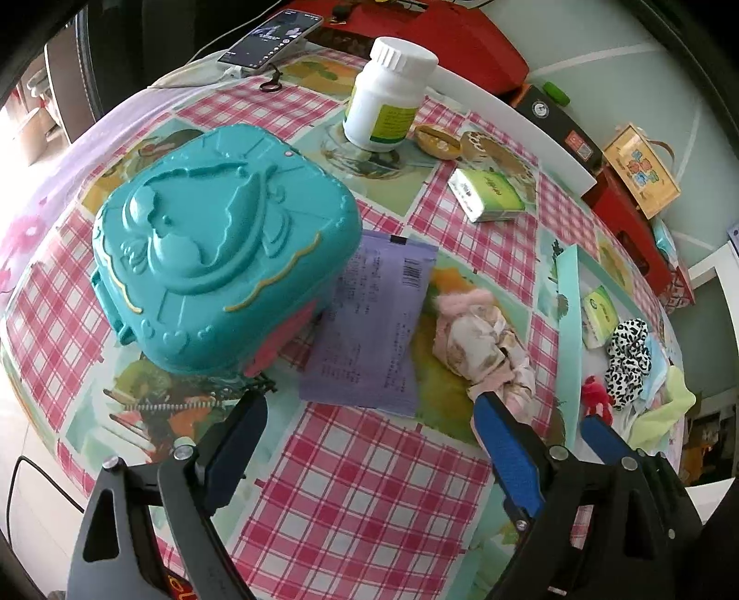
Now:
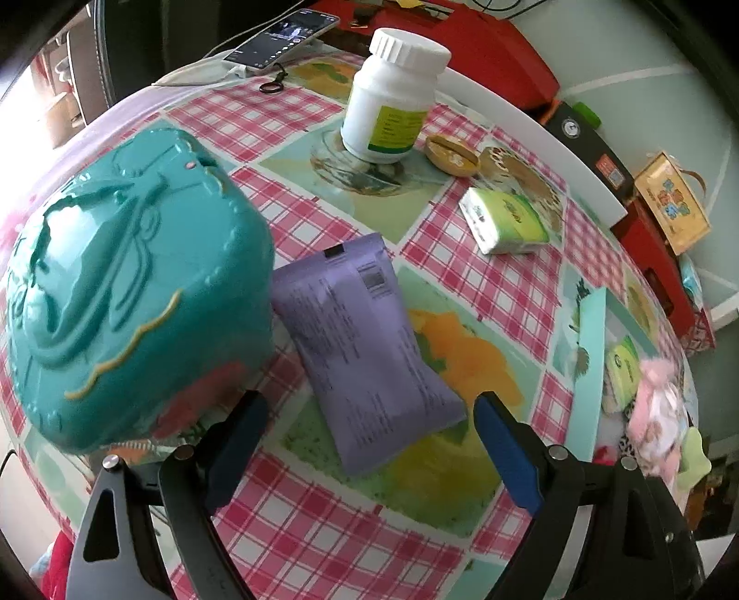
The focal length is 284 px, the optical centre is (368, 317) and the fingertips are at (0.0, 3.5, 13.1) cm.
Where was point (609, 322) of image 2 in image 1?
[582, 273]
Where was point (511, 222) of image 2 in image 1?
[493, 195]
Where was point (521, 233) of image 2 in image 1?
[501, 204]
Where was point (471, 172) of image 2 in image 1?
[455, 155]
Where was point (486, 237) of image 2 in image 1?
[473, 208]
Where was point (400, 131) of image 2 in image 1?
[398, 125]
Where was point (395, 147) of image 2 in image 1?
[393, 138]
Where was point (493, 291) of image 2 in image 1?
[482, 250]
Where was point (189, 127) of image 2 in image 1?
[203, 124]
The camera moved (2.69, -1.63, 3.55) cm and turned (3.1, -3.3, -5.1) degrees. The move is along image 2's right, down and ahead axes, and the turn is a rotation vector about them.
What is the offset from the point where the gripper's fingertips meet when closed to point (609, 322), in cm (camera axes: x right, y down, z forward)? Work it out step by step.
In image 1: (582, 273)
Lens distortion: too large to triangulate
Depth by eye: about 19.2 cm
Right of the camera: about 22.4 cm
Down from the camera: about 0.4 cm
Offset = (right, down, depth) - fingertips = (22.4, 0.4, 19.2) - (0.0, 3.5, 13.1) = (22.4, -3.1, 6.1) cm
Between the fingers? no
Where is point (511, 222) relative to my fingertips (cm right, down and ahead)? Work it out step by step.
In image 1: (493, 195)
Lens distortion: too large to triangulate
Depth by eye: about 17.3 cm
Right of the camera: about 10.1 cm
Down from the camera: about -6.7 cm
Offset = (right, down, depth) - fingertips = (10.1, -6.7, 17.3) - (0.0, 3.5, 13.1) = (10.1, -10.2, 4.2) cm
Between the fingers? no
